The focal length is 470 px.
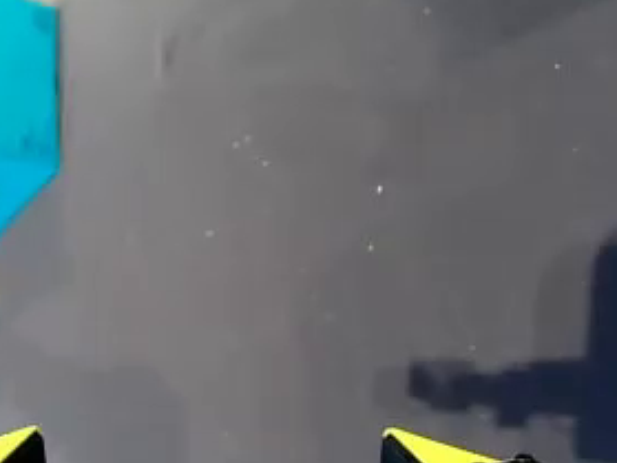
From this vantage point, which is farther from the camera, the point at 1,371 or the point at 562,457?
the point at 1,371

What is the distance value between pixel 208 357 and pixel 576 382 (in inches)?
9.77

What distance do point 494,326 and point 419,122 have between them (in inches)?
4.86

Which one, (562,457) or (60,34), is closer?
(562,457)

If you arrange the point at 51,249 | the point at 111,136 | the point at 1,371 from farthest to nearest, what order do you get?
the point at 1,371
the point at 51,249
the point at 111,136

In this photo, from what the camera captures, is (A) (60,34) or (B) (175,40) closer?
(B) (175,40)

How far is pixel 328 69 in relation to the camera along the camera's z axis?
0.308 metres

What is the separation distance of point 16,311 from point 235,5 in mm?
460

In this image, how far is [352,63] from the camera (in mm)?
298

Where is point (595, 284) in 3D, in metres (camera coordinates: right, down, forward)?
(0.150, 0.023, 0.206)

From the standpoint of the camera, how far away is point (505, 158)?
0.240m

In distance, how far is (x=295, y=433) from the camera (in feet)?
0.926

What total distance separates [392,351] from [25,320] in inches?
18.18

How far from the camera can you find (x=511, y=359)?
8.79 inches

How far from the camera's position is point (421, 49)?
0.273 metres

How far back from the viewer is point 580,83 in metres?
0.220

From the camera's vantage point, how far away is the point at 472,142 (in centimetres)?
25.2

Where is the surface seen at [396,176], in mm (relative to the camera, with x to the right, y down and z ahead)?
(53, -33, 273)

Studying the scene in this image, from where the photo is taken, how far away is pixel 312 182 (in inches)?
11.94

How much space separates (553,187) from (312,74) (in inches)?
6.95

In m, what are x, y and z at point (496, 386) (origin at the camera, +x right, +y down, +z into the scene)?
(0.103, 0.079, 0.225)

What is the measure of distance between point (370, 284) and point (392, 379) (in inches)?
2.24

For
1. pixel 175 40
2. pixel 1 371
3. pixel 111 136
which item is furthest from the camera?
pixel 1 371
